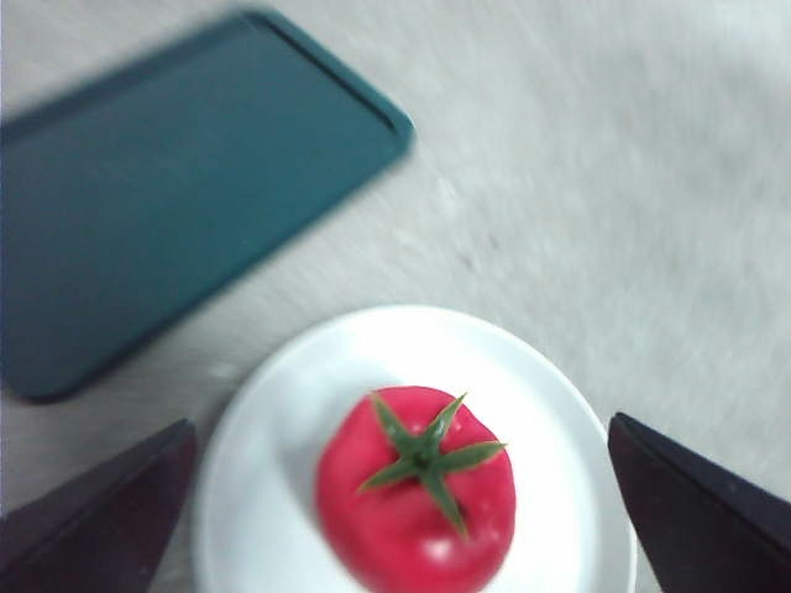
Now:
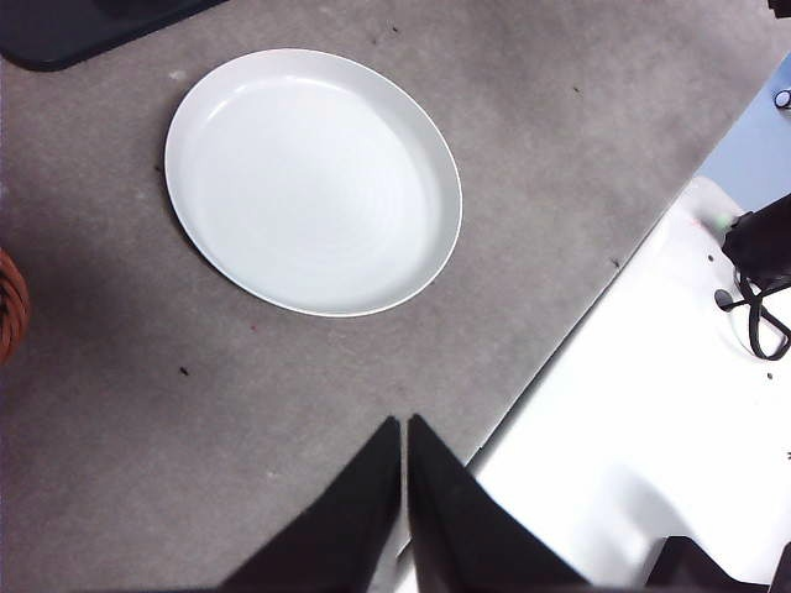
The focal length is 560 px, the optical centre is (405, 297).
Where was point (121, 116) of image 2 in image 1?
hidden
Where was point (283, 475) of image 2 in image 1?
out of view
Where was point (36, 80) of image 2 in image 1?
[47, 417]
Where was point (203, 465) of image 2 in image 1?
out of view
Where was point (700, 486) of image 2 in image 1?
out of view
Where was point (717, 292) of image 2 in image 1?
out of view
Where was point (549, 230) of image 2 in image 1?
hidden
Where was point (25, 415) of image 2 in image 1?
out of view
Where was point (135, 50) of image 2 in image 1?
[170, 347]
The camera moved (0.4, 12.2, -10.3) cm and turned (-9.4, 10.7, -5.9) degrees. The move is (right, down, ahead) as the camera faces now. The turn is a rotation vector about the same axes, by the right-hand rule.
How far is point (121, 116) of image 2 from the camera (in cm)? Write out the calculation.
In image 1: hidden, so can't triangulate
Depth ≈ 33.6 cm
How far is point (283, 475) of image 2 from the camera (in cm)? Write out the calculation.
In image 1: out of view, so can't triangulate
Depth ≈ 30.2 cm
